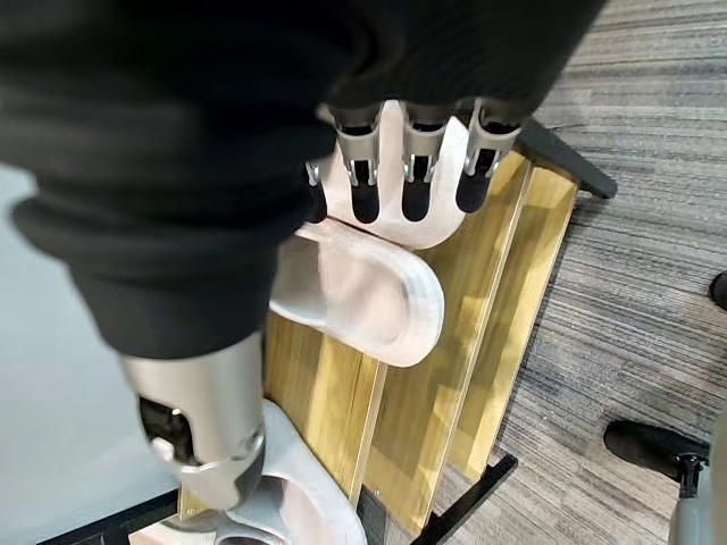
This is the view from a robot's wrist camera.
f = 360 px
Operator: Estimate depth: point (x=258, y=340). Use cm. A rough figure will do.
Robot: 6 cm
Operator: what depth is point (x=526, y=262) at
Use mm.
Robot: 536 mm
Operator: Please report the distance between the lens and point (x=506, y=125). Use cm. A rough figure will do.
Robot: 11 cm
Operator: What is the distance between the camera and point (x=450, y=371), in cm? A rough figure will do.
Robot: 44 cm
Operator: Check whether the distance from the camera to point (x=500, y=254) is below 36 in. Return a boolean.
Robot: true
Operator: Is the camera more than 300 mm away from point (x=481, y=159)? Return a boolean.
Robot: false
